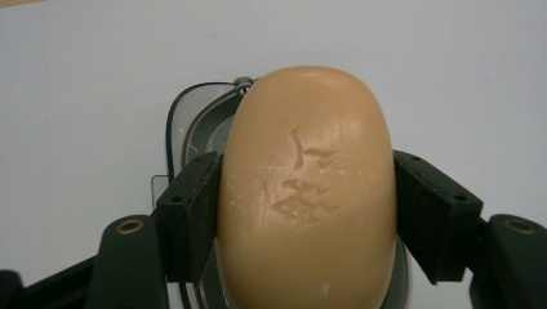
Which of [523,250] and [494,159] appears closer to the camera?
[523,250]

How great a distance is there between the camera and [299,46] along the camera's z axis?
0.730 feet

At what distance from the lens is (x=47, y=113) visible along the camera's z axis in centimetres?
19.5

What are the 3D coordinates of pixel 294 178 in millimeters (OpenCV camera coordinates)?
(6, 7, 80)

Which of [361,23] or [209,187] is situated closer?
[209,187]

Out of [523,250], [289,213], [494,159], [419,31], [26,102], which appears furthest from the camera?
[419,31]

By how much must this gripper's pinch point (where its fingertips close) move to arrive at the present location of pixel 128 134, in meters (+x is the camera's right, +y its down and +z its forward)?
(-0.107, -0.021, 0.074)

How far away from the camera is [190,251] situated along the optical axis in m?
0.069

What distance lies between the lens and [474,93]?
202 mm

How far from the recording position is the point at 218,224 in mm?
86

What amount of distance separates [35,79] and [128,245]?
223 millimetres

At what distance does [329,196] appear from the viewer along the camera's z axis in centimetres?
7.8

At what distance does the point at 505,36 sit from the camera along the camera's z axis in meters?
0.227

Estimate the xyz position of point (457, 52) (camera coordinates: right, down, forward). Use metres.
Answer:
(0.145, -0.081, 0.219)

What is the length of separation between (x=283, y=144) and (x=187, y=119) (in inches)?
3.06

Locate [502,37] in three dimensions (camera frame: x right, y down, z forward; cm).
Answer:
(18.6, -9.5, 22.6)

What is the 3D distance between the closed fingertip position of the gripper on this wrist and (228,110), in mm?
56

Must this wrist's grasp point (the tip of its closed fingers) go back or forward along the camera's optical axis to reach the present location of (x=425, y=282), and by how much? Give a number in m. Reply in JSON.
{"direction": "forward", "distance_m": 0.033}

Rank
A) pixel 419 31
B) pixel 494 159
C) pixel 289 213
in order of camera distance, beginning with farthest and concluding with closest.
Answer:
pixel 419 31, pixel 494 159, pixel 289 213

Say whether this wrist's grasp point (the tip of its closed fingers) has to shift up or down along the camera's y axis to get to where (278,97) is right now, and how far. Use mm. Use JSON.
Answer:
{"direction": "up", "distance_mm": 26}

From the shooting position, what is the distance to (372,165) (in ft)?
0.274

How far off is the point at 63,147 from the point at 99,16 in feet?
0.422

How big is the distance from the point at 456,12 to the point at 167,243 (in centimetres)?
29.0

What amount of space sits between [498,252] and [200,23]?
245mm

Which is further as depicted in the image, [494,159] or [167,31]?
[167,31]

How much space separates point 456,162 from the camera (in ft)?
0.581

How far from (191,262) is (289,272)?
25 millimetres
